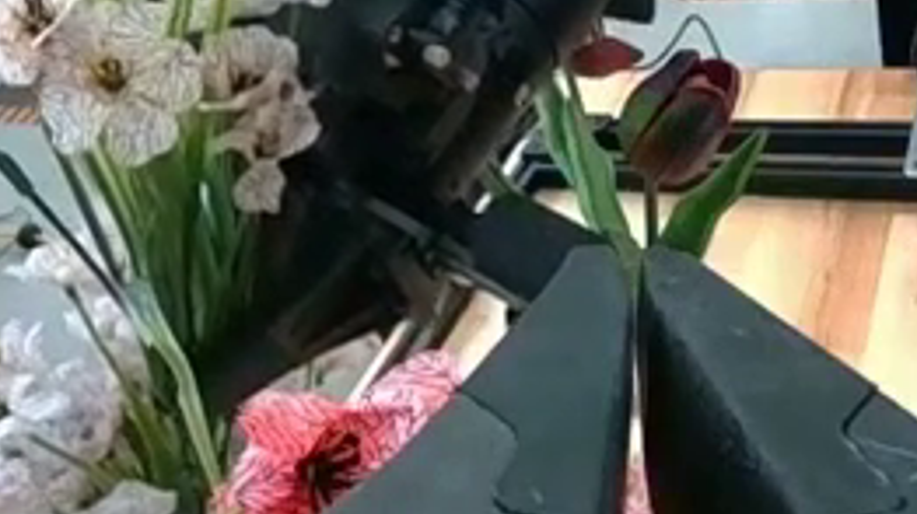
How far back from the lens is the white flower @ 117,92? Approximately 250 millimetres
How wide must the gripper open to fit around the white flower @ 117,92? Approximately 31 millimetres
